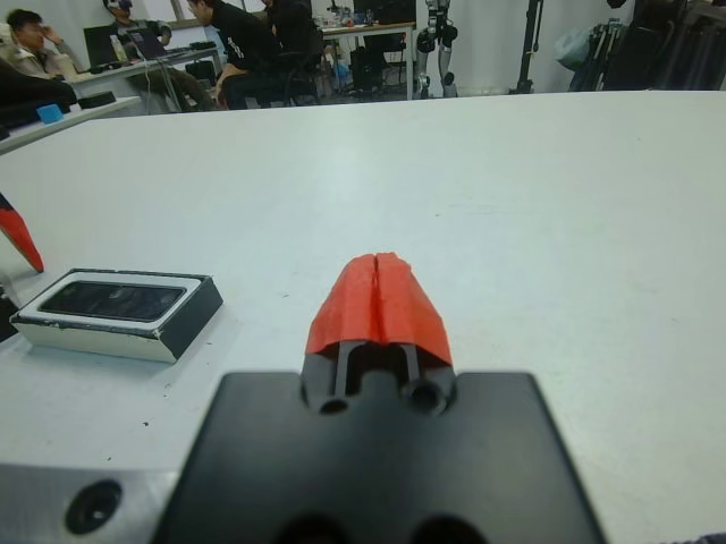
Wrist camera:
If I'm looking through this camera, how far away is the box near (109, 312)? Somewhere near 17.9cm.
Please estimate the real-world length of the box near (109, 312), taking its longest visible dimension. Approximately 10.8cm.
